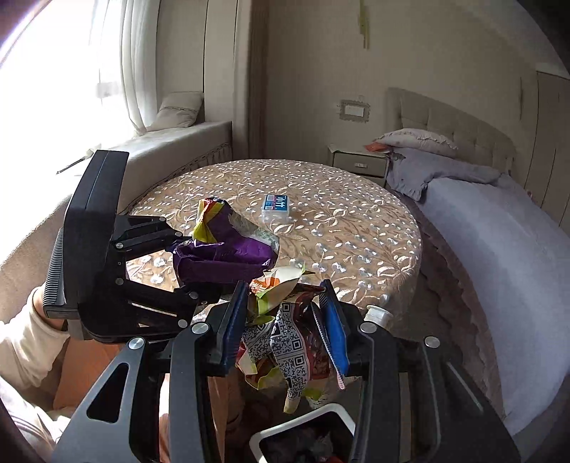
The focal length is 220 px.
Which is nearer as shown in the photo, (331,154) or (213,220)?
(213,220)

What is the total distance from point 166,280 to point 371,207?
49.1cm

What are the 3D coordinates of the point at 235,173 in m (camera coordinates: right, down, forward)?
(-0.164, -0.203, 0.710)

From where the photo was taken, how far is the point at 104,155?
0.11 metres

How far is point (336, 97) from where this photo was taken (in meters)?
1.61

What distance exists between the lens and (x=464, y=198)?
0.79 metres

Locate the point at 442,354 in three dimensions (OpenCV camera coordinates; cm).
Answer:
(5.5, 4.2, 5.2)

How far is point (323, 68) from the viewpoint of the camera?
146.6 centimetres

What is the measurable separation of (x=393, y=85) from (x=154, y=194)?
2.04 metres

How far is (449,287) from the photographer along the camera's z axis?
78.4 cm

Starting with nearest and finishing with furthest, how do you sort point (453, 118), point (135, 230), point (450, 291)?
point (135, 230) → point (450, 291) → point (453, 118)

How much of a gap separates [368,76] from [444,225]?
1468 mm

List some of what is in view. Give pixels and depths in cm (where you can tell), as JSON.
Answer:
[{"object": "nightstand", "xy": [360, 162], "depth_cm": 158.5}, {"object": "window seat", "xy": [171, 142]}, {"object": "blue label", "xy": [275, 206], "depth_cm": 45.1}, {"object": "white trash bin", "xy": [301, 420], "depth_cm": 31.4}]

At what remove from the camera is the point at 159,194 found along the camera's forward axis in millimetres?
573

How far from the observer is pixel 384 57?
131.6 centimetres

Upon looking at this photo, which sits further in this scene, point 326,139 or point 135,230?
point 326,139

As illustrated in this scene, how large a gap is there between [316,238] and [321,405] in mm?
371

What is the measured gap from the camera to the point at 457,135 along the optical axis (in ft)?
4.85
